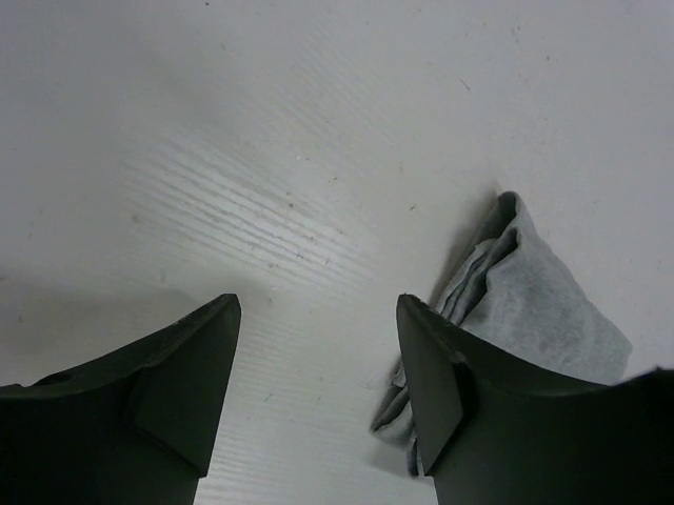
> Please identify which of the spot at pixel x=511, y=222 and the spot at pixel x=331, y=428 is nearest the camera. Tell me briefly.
The spot at pixel x=331, y=428 is closer.
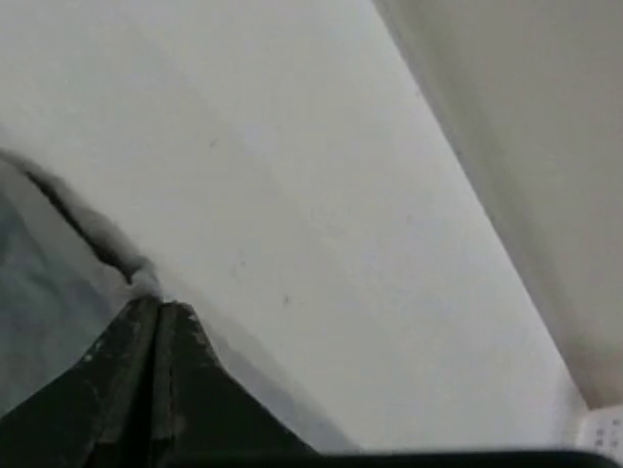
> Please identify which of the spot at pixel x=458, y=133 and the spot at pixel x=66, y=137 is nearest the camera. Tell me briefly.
The spot at pixel x=66, y=137 is closer.
